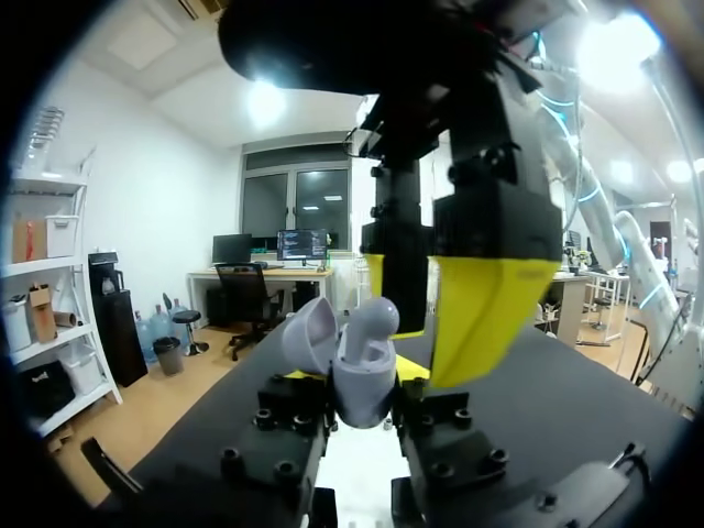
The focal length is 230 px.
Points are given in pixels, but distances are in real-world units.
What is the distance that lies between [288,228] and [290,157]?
1.017 meters

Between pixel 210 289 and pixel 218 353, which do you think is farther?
pixel 210 289

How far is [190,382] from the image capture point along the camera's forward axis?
1.235 metres

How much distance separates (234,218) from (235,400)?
3366mm

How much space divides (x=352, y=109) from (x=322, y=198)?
1.240 meters

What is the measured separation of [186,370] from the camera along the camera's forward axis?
138.0 cm

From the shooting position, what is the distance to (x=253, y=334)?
204.9 cm

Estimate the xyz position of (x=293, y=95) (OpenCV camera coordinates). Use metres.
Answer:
(-0.696, -1.749, 1.765)

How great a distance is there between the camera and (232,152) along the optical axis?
9.041 feet

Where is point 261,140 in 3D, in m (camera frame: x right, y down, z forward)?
(-1.426, -1.818, 2.672)

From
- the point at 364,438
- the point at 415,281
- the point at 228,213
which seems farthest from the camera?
the point at 228,213

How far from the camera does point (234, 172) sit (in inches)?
113.26

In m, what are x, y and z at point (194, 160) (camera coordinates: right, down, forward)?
(-2.055, -1.334, 2.037)

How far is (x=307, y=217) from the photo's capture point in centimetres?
298.3

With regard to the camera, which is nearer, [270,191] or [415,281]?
[415,281]

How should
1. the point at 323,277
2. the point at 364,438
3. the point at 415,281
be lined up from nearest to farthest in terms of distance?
the point at 415,281 < the point at 364,438 < the point at 323,277

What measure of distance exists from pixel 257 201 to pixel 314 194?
2.796ft

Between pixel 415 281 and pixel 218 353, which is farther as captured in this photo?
pixel 218 353

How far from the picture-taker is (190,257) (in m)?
2.183

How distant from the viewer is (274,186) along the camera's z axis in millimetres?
2958

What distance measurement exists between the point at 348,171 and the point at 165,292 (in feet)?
8.747

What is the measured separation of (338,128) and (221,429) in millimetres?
3111

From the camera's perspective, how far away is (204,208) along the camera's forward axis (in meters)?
2.357
